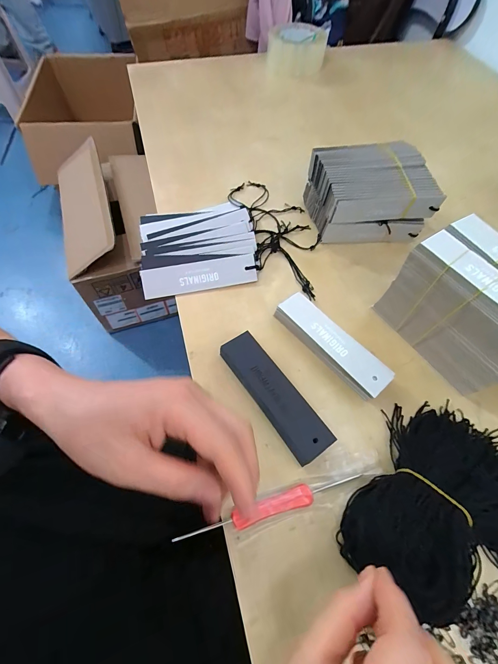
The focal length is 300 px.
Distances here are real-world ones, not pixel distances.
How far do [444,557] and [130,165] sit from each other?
139.0 cm

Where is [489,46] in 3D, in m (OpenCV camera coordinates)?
(0.538, -0.640, 0.678)

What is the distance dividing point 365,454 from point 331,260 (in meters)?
0.23

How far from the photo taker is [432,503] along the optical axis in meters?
0.21

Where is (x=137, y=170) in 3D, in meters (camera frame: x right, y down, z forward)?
(-0.438, -0.632, 1.188)

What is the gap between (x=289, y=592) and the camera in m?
0.22

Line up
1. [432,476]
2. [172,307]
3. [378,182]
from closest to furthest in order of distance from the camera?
[432,476] → [378,182] → [172,307]

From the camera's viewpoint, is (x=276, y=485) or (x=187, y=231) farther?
(x=187, y=231)

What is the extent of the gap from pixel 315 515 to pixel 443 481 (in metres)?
0.10

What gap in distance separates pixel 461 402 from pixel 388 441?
9.0 centimetres

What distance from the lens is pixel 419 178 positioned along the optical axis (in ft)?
1.16

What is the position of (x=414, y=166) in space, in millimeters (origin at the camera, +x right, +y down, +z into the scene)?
(197, -197, 361)

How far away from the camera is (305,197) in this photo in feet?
1.37

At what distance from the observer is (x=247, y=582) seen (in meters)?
0.22

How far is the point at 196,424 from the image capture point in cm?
17.5

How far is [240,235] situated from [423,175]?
22.6 centimetres

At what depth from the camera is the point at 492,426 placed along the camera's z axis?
289 mm

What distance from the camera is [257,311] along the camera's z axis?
336 millimetres

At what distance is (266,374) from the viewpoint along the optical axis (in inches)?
10.91

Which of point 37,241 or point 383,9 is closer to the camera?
point 383,9

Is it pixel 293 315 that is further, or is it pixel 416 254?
pixel 293 315

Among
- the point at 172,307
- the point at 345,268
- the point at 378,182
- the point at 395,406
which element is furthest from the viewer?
the point at 172,307
